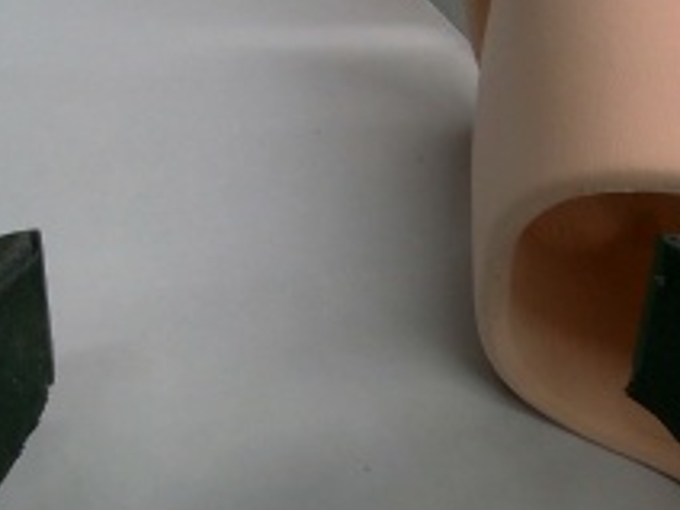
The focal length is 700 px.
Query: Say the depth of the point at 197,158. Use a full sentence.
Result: Judging by eye, the point at 197,158 is 18.6 centimeters from the camera.
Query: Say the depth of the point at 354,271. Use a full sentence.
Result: Judging by eye, the point at 354,271 is 17.4 centimeters from the camera.
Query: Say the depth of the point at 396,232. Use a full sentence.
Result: Judging by eye, the point at 396,232 is 18.9 centimeters from the camera.
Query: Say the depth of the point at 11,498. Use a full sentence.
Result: Judging by eye, the point at 11,498 is 11.5 centimeters from the camera.
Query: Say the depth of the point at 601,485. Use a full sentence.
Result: Judging by eye, the point at 601,485 is 15.4 centimeters from the camera.
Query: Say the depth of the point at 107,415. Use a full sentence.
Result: Judging by eye, the point at 107,415 is 13.0 centimeters from the camera.
